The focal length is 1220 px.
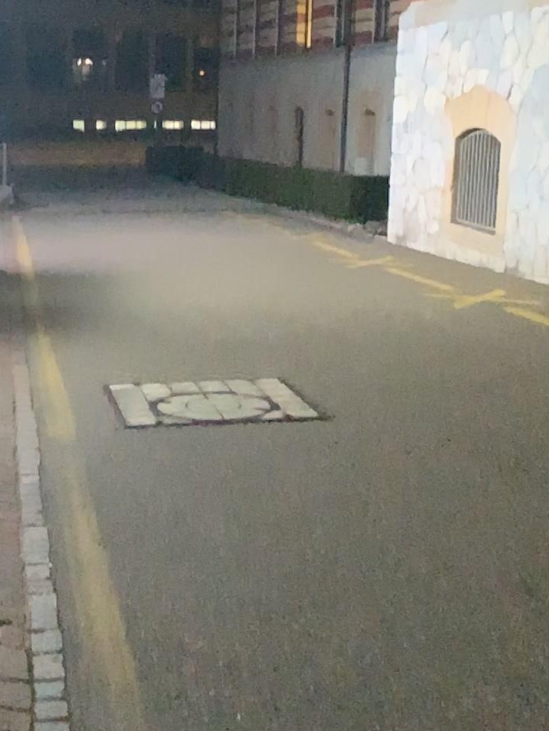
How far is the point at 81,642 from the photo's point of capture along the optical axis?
3661mm

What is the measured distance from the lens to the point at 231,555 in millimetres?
4387

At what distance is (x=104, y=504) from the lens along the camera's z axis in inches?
192

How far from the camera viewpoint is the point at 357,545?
451 centimetres

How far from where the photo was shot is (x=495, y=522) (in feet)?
15.6

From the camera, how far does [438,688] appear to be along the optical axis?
134 inches

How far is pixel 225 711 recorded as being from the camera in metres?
3.28
